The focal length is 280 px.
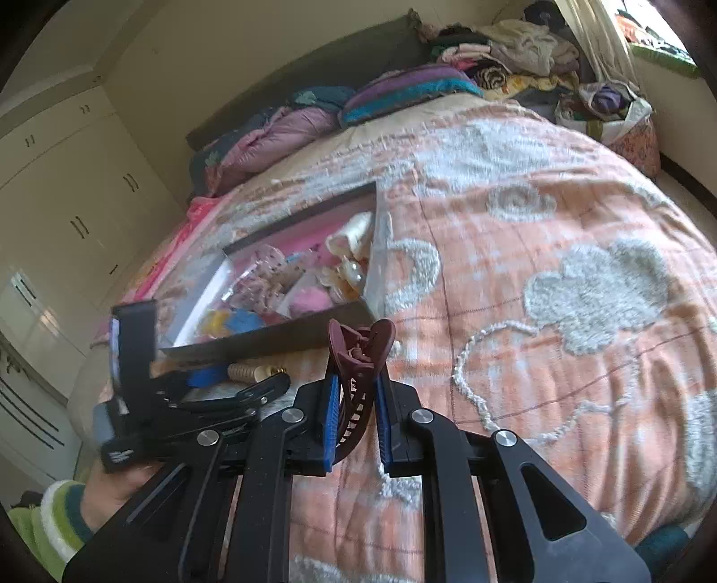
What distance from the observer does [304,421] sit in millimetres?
75

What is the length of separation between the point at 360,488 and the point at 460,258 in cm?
19.5

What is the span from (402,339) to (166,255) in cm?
99.7

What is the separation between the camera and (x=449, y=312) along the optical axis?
0.196 metres

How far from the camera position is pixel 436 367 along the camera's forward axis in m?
0.173

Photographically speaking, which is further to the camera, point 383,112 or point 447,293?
point 383,112

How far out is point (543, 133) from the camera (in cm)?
33.6

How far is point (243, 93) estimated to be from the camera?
169.6cm

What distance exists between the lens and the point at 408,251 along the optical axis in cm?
26.4

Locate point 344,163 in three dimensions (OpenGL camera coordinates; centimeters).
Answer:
(-2.8, 31.9, -62.0)

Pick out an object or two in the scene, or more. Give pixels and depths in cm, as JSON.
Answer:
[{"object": "maroon hair clip", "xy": [359, 381], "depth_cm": 10.5}]

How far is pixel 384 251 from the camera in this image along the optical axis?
0.266 m

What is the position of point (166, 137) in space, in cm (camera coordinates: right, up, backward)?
(-191.9, 157.9, -194.0)

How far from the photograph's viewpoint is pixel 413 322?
20.5cm

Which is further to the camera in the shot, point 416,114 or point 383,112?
point 383,112

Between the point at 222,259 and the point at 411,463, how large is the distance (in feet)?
1.541

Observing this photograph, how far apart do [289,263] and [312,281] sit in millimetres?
63

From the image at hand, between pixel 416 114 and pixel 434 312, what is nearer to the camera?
pixel 434 312
